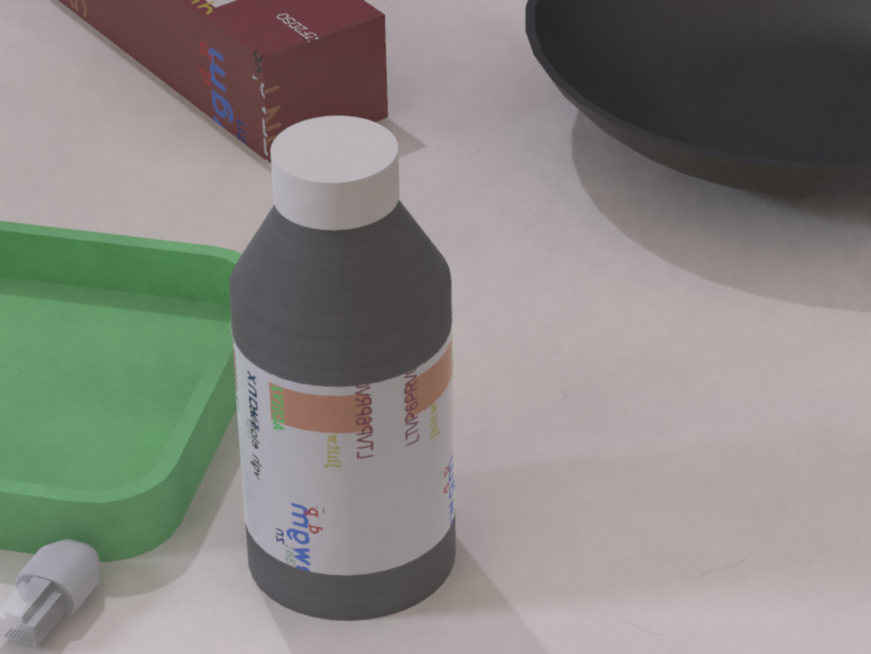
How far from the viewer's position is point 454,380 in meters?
0.827

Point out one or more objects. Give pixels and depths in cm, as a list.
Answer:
- bottle (344, 382): 70.1 cm

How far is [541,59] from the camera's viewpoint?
900 mm

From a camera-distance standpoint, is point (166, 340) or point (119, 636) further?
point (166, 340)

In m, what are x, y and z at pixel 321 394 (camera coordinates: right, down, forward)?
(-0.027, 0.016, 0.703)

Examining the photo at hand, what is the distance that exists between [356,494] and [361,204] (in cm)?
7.6

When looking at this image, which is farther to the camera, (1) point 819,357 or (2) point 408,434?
(1) point 819,357

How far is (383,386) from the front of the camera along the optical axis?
70.4cm

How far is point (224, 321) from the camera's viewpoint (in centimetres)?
84.7

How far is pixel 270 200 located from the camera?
90.5cm

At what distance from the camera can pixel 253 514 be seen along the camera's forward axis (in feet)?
2.431

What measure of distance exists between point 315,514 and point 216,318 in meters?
0.136

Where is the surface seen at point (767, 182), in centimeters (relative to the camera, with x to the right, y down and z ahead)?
(9.7, -4.2, 86.1)

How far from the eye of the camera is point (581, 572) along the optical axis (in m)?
0.758

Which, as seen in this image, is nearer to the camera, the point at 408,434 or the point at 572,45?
the point at 408,434

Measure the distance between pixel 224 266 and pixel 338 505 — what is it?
14.2 centimetres

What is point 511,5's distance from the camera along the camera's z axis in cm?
100.2

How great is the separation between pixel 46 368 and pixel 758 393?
0.652 ft
